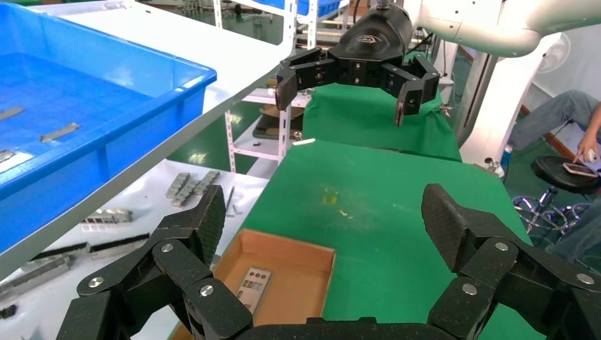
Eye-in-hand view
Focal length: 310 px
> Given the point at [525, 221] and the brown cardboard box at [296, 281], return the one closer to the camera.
brown cardboard box at [296, 281]
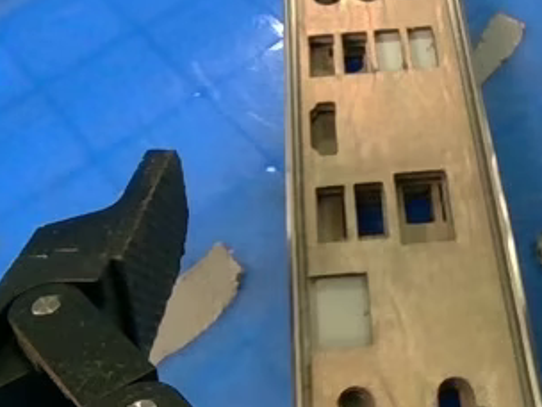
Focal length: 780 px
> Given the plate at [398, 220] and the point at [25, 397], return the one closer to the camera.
point at [25, 397]
